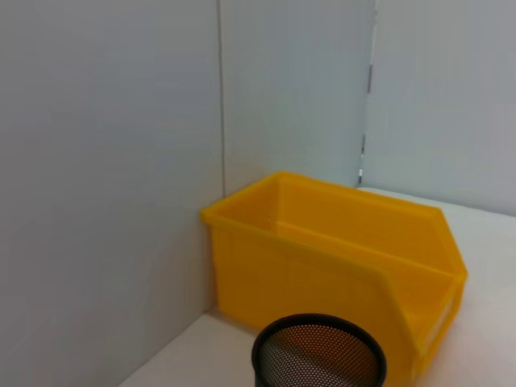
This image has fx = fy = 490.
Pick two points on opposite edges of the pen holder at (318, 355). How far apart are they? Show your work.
Physical size ~ 8.1 cm
Edges: (252, 350), (381, 350)
Size in the image = 381 - 252 = 129 px
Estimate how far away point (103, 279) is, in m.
0.382
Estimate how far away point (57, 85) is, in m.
0.313
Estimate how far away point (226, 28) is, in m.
0.445
